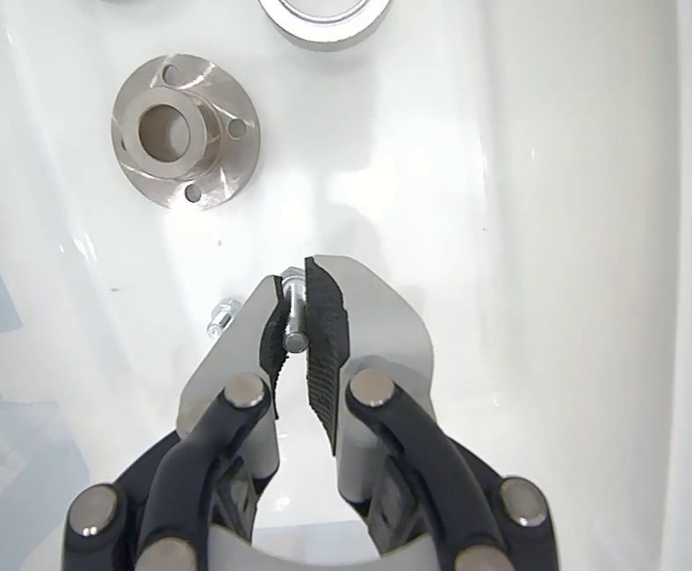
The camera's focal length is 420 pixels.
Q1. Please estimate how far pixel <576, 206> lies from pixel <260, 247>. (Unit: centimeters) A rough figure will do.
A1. 13cm

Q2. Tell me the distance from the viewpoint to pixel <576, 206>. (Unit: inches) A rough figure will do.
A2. 7in

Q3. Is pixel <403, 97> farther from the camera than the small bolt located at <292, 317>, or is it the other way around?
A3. pixel <403, 97>

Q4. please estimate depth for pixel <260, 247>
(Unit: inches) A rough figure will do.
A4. 7in

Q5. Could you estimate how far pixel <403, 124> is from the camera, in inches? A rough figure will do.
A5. 6in

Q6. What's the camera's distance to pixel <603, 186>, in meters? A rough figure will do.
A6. 0.17m

